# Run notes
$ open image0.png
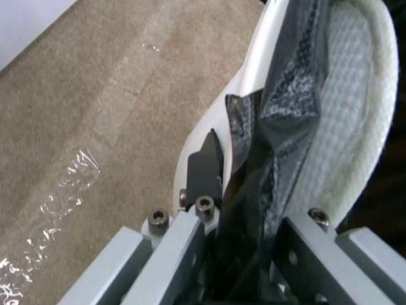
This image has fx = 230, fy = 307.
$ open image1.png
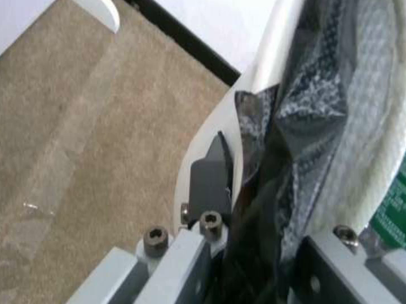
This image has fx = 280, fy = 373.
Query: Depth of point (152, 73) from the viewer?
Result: Roughly 28.7 in.
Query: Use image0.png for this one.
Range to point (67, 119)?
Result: Roughly 17.1 in.
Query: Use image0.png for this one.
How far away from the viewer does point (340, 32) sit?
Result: Roughly 4.3 in.
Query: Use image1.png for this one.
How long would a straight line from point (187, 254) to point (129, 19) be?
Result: Roughly 30.3 in.
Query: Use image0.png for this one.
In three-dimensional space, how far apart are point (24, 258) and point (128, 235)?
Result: Roughly 14.1 in.
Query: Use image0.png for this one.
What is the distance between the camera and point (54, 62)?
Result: Roughly 18.2 in.
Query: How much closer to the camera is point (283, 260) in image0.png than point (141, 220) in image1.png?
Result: 17.9 in.
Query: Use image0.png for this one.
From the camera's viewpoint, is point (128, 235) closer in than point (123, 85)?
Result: Yep.
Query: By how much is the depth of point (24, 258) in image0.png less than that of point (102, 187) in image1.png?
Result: 7.8 in.
